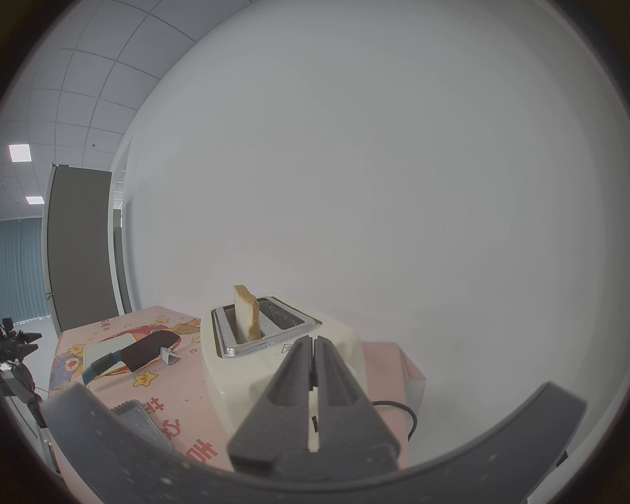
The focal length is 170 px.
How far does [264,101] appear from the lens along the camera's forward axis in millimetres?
413

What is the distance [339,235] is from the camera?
37.4cm

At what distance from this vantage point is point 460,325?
28.8 cm

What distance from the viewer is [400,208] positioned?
327 mm

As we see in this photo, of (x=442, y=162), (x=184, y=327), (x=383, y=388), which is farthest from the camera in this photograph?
(x=184, y=327)

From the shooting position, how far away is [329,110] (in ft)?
1.164

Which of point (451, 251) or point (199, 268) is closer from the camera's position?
point (451, 251)

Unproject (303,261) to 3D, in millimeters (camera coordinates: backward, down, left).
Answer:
(-407, 24, 28)

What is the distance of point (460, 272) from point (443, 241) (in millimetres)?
78

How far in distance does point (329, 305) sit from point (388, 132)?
1.390 ft

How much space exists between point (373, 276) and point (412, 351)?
208 mm

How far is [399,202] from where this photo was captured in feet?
1.073

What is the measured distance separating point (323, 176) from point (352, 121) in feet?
0.516

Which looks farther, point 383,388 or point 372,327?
point 372,327

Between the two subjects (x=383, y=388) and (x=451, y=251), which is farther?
(x=451, y=251)

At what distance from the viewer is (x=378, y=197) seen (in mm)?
340

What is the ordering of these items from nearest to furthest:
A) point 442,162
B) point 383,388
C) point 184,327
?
point 383,388 → point 442,162 → point 184,327

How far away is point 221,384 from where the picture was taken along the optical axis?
0.250 feet

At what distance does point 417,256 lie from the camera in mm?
322

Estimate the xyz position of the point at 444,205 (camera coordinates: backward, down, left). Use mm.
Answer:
(-296, -96, -270)

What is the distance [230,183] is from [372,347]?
1.927 feet

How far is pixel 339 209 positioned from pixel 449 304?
0.322m

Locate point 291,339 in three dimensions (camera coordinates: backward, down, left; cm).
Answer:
(-13.7, 7.6, 2.0)
